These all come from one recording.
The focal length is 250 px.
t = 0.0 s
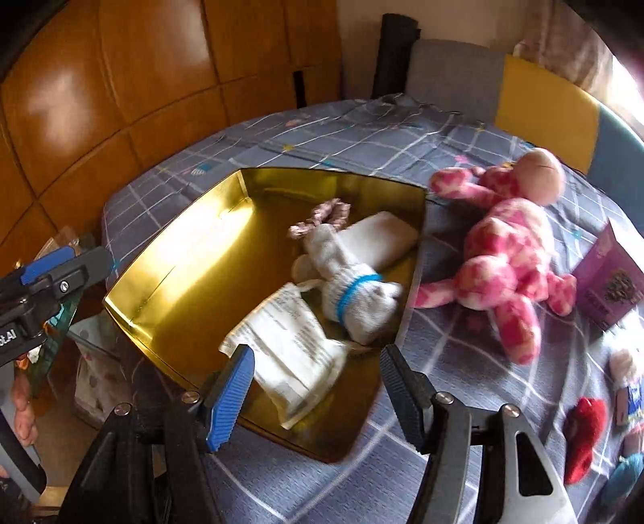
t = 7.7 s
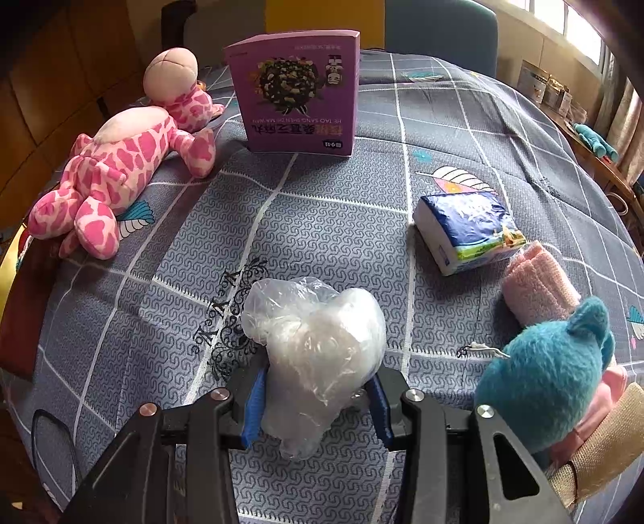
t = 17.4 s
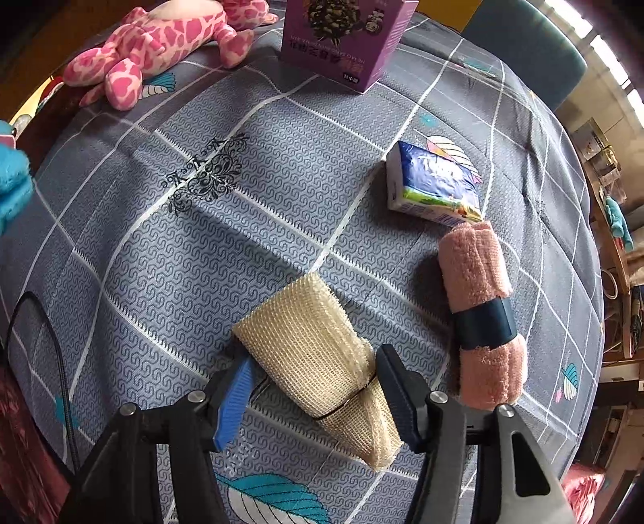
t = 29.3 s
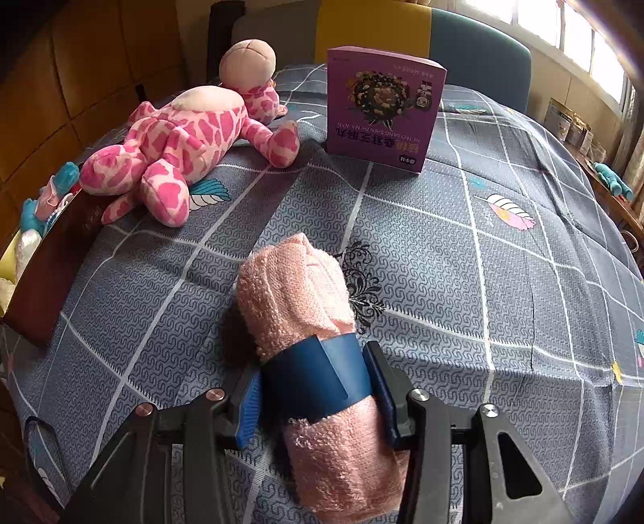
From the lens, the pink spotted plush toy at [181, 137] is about 15.1 centimeters away.
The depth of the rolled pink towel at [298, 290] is 9.9 centimeters.
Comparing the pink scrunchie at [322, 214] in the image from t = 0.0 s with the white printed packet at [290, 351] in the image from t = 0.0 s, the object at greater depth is the pink scrunchie.
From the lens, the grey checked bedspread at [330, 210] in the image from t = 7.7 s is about 17.2 centimeters away.
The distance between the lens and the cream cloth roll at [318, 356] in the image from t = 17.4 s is 10.4 centimeters.
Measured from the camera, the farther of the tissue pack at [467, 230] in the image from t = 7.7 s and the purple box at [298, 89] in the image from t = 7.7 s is the purple box.
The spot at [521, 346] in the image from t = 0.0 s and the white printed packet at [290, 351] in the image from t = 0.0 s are 18.0 centimeters apart.
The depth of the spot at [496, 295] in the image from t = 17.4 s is 12.3 centimeters.
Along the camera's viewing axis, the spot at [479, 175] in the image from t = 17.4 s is 19.2 centimeters out.
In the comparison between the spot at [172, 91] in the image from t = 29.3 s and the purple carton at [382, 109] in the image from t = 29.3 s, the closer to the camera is the purple carton at [382, 109] in the image from t = 29.3 s.
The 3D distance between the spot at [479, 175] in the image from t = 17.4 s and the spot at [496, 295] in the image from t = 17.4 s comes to 14.4 centimeters.
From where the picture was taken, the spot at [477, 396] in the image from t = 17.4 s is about 11.9 centimeters away.
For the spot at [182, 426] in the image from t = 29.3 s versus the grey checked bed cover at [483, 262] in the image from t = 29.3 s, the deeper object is the grey checked bed cover at [483, 262] in the image from t = 29.3 s.
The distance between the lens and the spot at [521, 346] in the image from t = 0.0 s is 13.9 centimeters.
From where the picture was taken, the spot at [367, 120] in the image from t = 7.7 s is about 25.1 centimeters away.
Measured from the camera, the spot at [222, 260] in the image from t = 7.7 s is 14.7 centimeters away.
